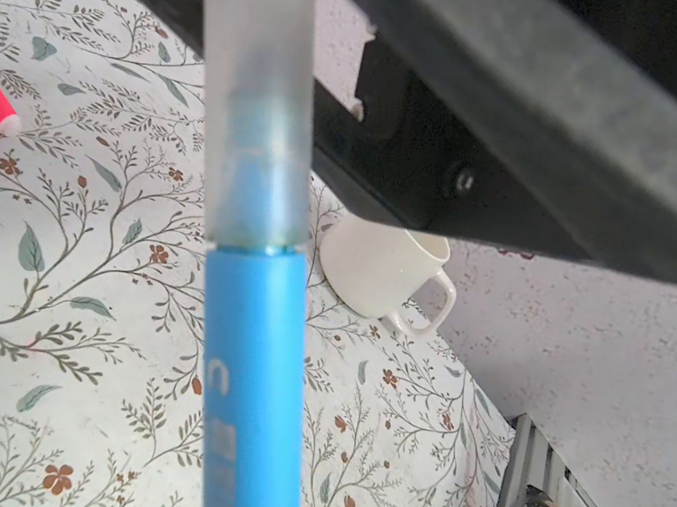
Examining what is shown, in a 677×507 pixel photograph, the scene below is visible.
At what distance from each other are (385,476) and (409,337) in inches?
6.36

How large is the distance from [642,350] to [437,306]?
8.06 inches

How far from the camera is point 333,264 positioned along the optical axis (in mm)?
489

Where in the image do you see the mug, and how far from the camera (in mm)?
(384, 267), 470 mm

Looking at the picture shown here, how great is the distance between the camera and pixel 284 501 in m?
0.066

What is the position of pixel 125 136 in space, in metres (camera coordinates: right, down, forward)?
(-0.170, -0.086, 0.398)

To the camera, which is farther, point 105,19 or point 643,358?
point 643,358

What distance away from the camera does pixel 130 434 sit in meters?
0.261

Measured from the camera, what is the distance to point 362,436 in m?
0.403

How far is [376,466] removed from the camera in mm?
395

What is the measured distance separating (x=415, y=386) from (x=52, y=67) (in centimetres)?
39.9

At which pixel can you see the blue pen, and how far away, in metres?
(249, 443), 0.064 metres

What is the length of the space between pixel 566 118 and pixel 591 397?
63.2cm

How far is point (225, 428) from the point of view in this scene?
0.065m

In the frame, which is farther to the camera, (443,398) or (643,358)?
(643,358)

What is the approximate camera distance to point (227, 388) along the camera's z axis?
6.4 centimetres

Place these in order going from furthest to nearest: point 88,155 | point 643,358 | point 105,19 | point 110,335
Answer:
point 643,358 → point 105,19 → point 88,155 → point 110,335

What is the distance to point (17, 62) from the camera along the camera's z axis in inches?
14.01

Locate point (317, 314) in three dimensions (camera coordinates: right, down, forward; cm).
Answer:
(-2.2, 5.0, 45.1)
